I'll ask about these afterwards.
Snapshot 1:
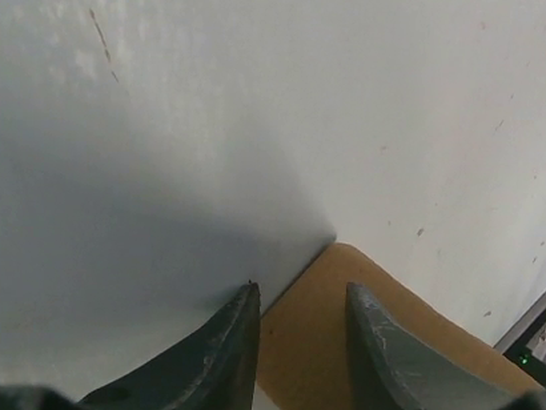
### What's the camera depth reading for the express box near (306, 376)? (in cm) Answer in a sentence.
Relative to the camera, the express box near (306, 376) sits at a depth of 14.8 centimeters.

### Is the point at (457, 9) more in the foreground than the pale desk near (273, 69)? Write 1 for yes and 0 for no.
0

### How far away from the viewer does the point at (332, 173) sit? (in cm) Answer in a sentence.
As far as I can tell, the point at (332, 173) is 15.6 centimeters from the camera.

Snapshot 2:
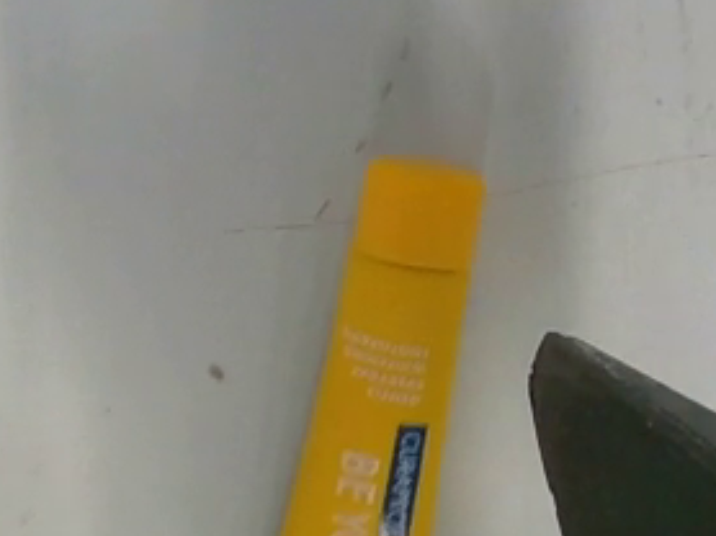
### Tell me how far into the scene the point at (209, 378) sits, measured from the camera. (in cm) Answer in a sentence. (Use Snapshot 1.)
The camera sees the point at (209, 378) at a depth of 8.1 centimeters.

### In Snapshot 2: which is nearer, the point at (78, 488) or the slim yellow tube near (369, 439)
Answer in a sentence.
Of the point at (78, 488) and the slim yellow tube near (369, 439), the camera is closer to the slim yellow tube near (369, 439).

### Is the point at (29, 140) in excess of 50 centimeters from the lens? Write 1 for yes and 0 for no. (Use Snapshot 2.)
0

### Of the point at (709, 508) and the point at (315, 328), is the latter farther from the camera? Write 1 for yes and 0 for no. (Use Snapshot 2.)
1

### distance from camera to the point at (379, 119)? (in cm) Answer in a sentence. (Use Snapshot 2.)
Relative to the camera, the point at (379, 119) sits at a depth of 26.2 centimeters.

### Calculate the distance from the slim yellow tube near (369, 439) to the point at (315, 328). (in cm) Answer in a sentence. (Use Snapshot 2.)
The segment joining the slim yellow tube near (369, 439) and the point at (315, 328) has a length of 3.8 centimeters.

